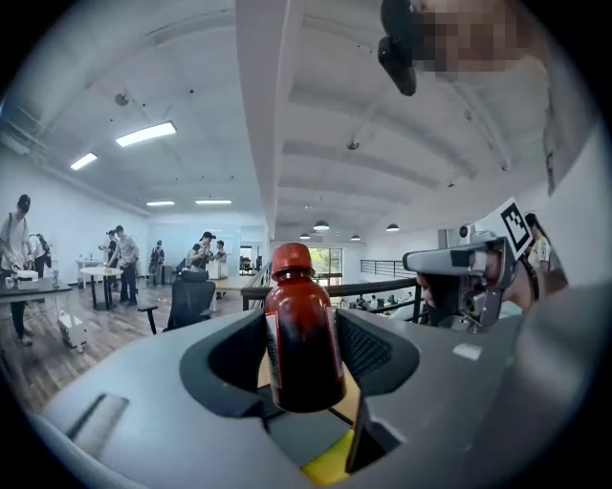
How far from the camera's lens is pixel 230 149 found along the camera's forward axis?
9.881ft

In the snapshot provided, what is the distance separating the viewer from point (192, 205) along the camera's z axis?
4973 mm

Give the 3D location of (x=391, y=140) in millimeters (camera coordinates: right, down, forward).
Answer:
(2068, -2402, 2667)

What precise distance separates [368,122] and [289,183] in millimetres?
3112

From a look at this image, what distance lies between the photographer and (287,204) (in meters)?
6.183

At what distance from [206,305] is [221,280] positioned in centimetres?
106.7

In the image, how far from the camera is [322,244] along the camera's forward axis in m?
7.766

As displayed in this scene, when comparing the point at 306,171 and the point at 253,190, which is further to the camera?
the point at 253,190

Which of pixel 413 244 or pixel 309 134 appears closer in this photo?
pixel 309 134

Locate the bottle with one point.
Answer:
[303, 337]

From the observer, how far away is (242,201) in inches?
220.05

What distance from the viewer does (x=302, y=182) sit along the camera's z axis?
474.4 centimetres

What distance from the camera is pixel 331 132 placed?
8.660ft

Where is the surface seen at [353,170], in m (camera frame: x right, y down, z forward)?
(1.500, -2.187, 3.970)

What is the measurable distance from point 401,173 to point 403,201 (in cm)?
228.0

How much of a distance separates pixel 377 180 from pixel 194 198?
23.252 feet

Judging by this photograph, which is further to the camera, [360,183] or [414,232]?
[414,232]

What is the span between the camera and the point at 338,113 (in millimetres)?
1920
